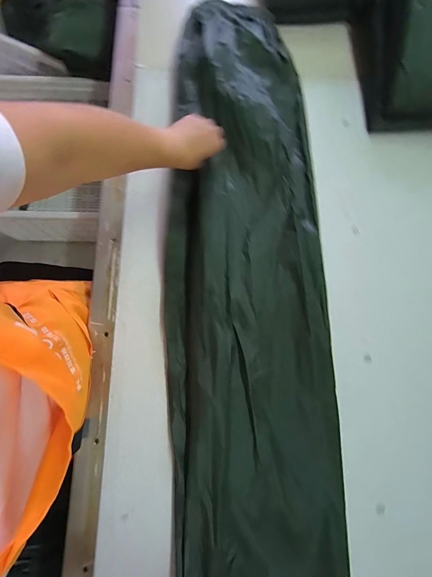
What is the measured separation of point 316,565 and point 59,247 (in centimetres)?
140.2

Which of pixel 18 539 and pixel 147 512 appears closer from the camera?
pixel 18 539

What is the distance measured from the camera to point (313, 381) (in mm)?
505

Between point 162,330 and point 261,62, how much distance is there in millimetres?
555

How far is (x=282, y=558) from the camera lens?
0.450m

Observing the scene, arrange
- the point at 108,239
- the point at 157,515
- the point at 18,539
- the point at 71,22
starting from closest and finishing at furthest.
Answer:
the point at 18,539
the point at 157,515
the point at 108,239
the point at 71,22

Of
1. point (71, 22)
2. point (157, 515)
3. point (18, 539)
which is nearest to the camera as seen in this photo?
point (18, 539)

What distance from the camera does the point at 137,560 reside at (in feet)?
1.385

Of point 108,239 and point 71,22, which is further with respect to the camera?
point 71,22

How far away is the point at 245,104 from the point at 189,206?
22.3 centimetres

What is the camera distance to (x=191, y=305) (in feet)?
1.581

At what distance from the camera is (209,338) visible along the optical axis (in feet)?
1.572

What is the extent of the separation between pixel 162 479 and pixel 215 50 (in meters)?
0.762

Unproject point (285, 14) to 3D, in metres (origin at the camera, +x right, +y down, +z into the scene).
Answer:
(0.148, -0.601, 0.672)

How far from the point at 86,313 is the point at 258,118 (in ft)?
1.574

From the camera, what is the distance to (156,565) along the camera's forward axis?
0.423 m

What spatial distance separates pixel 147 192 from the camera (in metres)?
0.548

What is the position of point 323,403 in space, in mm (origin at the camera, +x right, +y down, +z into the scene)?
(177, 196, 501)

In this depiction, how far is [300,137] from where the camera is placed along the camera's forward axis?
609 millimetres

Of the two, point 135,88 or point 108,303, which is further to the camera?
point 135,88

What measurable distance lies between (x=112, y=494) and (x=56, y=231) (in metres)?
1.164

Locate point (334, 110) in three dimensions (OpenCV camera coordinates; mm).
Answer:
(252, -387, 673)

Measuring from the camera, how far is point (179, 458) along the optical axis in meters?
0.452
